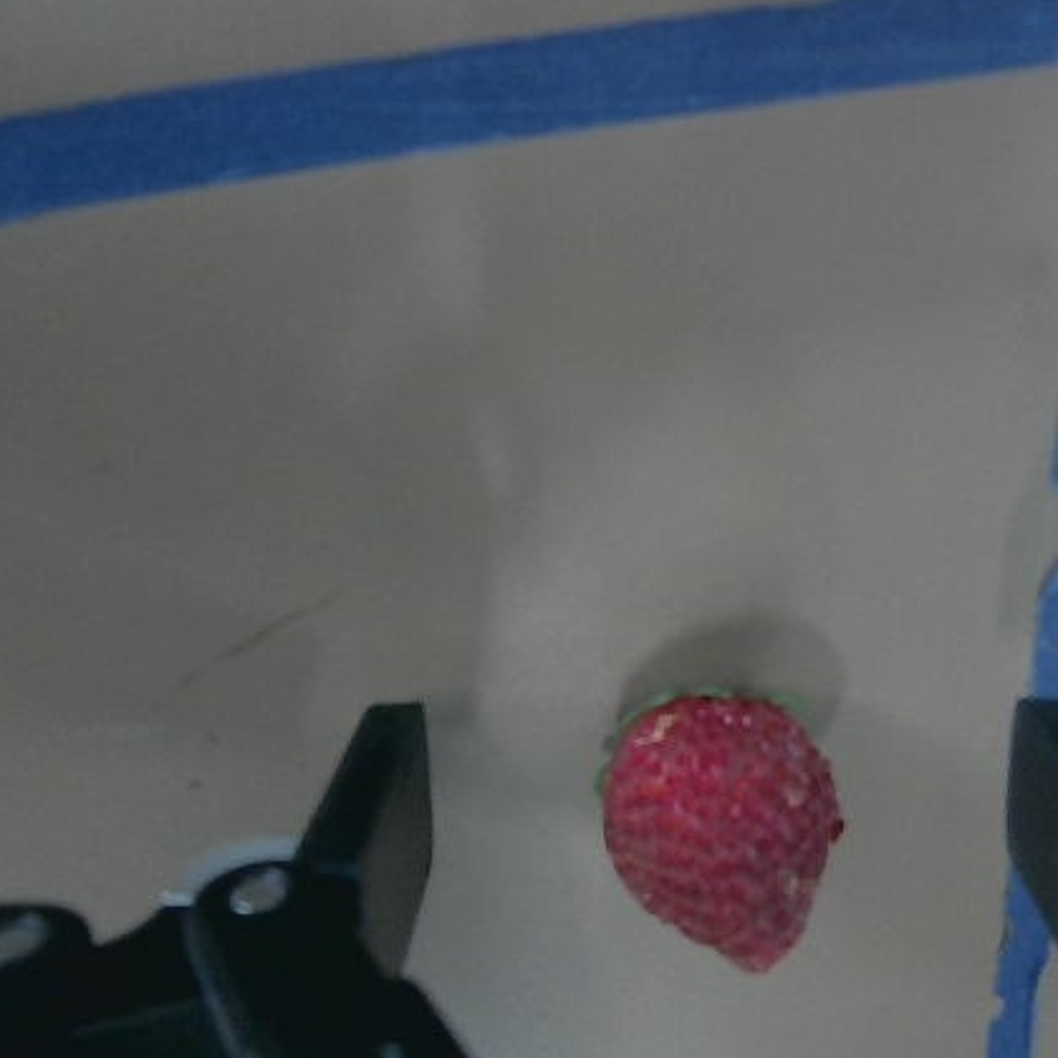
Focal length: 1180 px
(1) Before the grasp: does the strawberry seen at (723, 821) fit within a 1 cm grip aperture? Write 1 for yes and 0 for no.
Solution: 0
